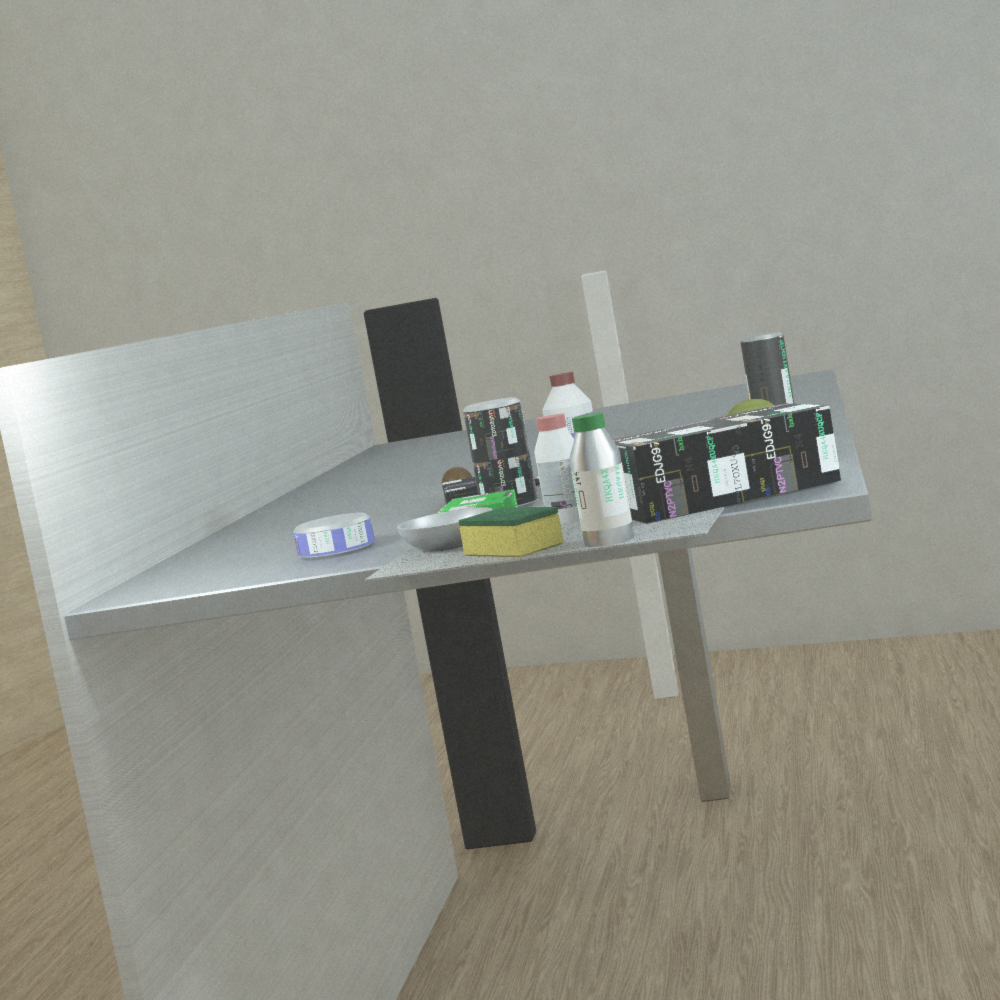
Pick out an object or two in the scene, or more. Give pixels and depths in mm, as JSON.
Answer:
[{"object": "box", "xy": [728, 460], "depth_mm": 1718}, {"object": "can", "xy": [500, 449], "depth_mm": 1957}]

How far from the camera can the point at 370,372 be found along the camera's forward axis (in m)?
4.928

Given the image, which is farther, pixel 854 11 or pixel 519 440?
pixel 854 11

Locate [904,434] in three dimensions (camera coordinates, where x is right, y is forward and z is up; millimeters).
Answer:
(1008, 4370, 163)

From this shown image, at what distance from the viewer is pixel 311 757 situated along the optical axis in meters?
2.540

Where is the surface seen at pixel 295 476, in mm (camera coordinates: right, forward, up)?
(-312, 2674, 36)

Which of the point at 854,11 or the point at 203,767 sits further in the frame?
the point at 854,11

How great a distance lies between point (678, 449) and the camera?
170.4 cm

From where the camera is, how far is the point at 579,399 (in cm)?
216.2

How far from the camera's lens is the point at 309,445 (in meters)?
2.771

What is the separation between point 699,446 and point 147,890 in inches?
30.65

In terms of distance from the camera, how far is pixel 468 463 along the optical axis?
2.566 meters

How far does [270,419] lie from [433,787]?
0.914 meters

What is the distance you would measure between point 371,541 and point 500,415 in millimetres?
205

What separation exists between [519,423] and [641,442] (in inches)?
10.89

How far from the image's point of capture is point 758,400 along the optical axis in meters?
2.082

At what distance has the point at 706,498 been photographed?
1715 millimetres

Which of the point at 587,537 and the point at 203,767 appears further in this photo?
the point at 203,767
